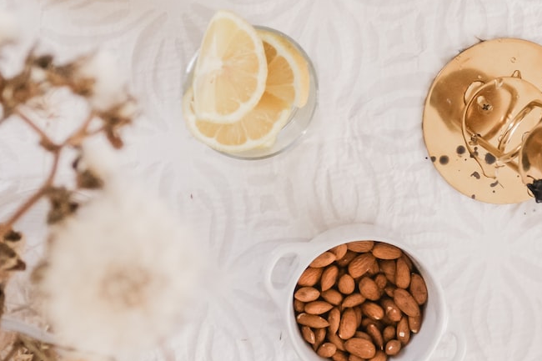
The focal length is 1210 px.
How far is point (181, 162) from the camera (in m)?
0.82
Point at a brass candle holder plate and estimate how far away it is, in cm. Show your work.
Pixel: (495, 113)
Edges: (448, 183), (541, 45)
Size in pixels = √((541 − 448)² + (183 − 45)²) = 166 px
Actual size ≈ 11.3 cm
Distance from the camera = focal length × actual size ÷ size in pixels = 1210 × 11.3 ÷ 166 = 82.4 cm
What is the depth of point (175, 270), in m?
0.54
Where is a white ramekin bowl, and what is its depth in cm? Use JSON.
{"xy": [412, 351], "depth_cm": 78.1}
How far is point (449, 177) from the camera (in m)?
0.82
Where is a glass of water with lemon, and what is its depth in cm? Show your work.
Pixel: (248, 89)
Edges: (225, 12), (268, 157)
Size in pixels = √((268 − 225)² + (157 − 12)²) = 151 px
Actual size ≈ 9.5 cm
Distance from the camera = focal length × actual size ÷ size in pixels = 1210 × 9.5 ÷ 151 = 76.1 cm
